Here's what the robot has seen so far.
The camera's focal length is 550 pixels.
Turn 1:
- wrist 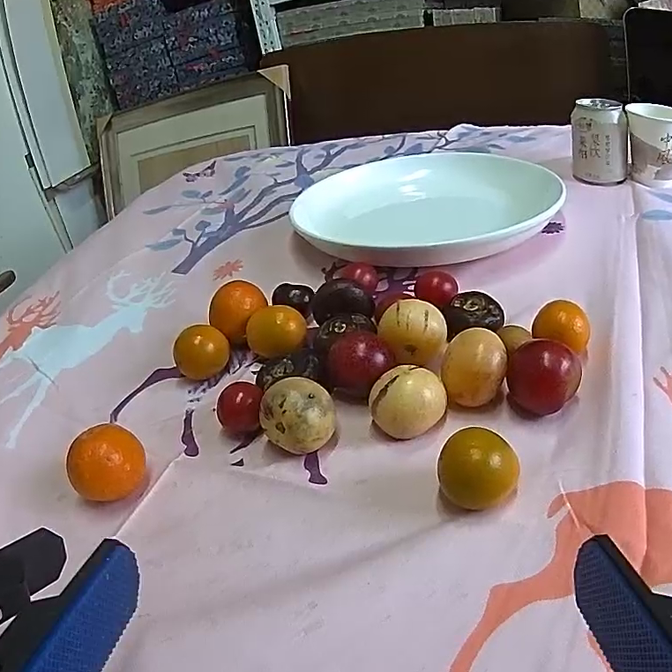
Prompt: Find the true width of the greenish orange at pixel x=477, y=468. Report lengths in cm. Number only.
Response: 3.4

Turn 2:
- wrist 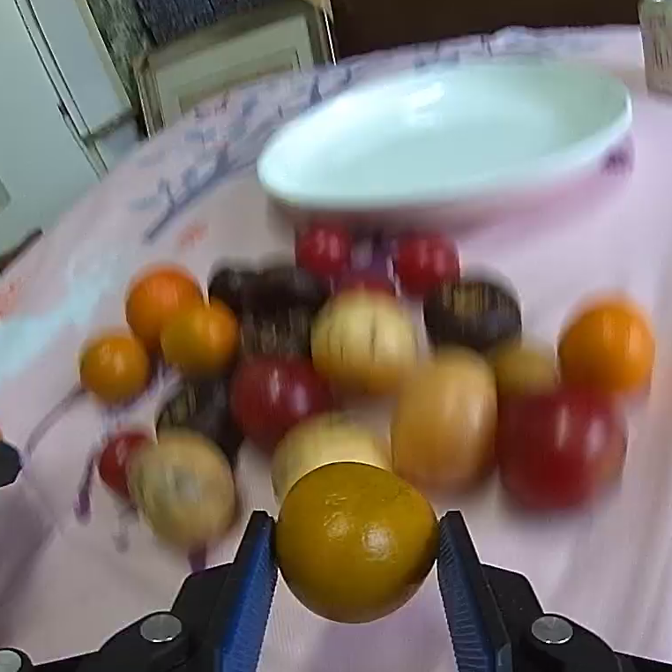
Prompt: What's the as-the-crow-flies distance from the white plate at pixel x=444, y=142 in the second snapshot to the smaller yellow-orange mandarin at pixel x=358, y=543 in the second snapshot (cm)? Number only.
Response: 33.1

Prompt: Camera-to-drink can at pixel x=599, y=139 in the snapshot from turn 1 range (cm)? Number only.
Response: 45.7

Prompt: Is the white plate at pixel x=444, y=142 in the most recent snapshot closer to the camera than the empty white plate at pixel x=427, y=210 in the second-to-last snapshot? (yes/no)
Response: yes

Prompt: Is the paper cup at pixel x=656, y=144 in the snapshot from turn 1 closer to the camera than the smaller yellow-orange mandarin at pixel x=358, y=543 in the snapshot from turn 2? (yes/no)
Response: no

